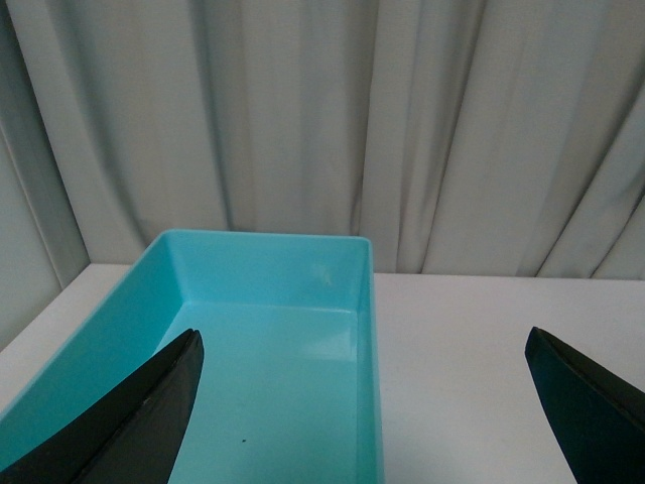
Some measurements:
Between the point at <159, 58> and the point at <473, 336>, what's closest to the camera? the point at <159, 58>
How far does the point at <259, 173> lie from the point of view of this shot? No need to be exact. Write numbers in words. four hundred seventy-three millimetres
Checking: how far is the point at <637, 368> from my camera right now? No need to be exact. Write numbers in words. four hundred thirty-one millimetres
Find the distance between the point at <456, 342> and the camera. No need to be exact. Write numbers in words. four hundred fifty-nine millimetres
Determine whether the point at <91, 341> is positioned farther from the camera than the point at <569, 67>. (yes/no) no
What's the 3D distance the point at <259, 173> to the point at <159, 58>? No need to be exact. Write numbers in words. one hundred fifty-four millimetres
